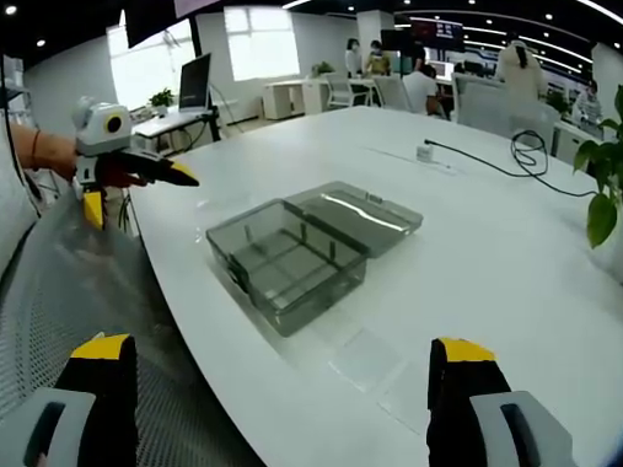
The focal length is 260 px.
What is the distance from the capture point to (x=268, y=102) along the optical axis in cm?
466.5

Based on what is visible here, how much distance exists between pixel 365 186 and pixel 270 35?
231.74 inches

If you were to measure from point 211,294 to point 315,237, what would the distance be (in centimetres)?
14.5

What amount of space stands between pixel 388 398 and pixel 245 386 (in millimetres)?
122

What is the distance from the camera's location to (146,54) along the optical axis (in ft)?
10.397

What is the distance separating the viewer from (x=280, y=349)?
0.732 feet

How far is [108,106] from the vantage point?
230 mm

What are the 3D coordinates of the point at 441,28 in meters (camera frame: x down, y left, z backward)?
(-2.103, -1.456, -1.831)

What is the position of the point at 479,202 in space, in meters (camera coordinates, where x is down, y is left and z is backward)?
(-0.055, -0.319, -0.412)

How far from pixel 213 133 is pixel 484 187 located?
1.066 metres

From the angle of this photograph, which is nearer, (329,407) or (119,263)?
(329,407)

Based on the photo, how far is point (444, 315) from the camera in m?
0.237

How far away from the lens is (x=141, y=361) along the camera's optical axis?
0.169m

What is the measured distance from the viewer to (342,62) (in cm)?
572.6

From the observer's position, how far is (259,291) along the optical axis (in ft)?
0.729

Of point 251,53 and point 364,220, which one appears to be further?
point 251,53

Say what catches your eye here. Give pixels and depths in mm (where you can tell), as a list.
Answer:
- white table (481, 294): 250 mm
- open plastic box (289, 250): 340 mm
- grey mesh chair (73, 306)
